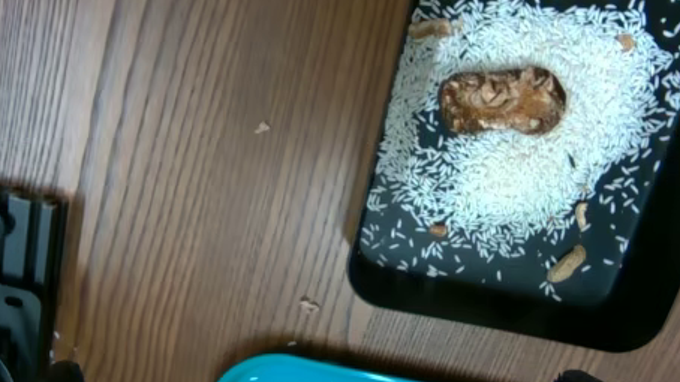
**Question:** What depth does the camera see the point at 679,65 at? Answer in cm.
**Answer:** About 28.1 cm.

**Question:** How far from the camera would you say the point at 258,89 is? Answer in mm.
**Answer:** About 284 mm.

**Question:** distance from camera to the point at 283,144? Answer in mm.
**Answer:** About 291 mm.

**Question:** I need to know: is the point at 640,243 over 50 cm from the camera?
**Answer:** Nope.

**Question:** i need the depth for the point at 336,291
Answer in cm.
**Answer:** About 31.3 cm.

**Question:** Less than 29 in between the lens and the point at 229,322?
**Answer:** Yep.

